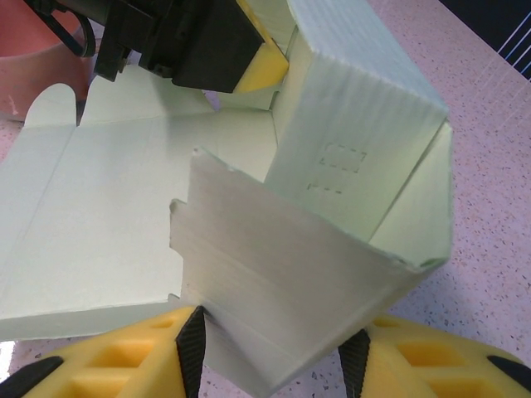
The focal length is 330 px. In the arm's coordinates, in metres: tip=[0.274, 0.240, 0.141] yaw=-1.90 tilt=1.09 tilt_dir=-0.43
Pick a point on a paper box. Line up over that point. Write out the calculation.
Paper box: pixel (299, 244)
Where the gripper would land: (271, 322)
Error right in the image ~ -0.003 m
Error up in the image ~ 0.003 m
Image right, in the arm's axes = (cos(yaw), sin(yaw)) = (cos(-1.90), sin(-1.90)) = (-0.323, -0.946)
Image up, in the arm's axes = (-sin(yaw), cos(yaw)) = (0.946, -0.323)
Move = error right * image right + error up * image up = -0.003 * (-0.323, -0.946) + 0.003 * (0.946, -0.323) = (0.004, 0.002) m
Target = tip + move = (0.274, 0.240) + (0.004, 0.002) = (0.278, 0.242) m
Distance to move = sqrt(0.004**2 + 0.002**2) = 0.004 m
Lined up to begin with (within 0.02 m)? 0.004 < 0.02, so yes
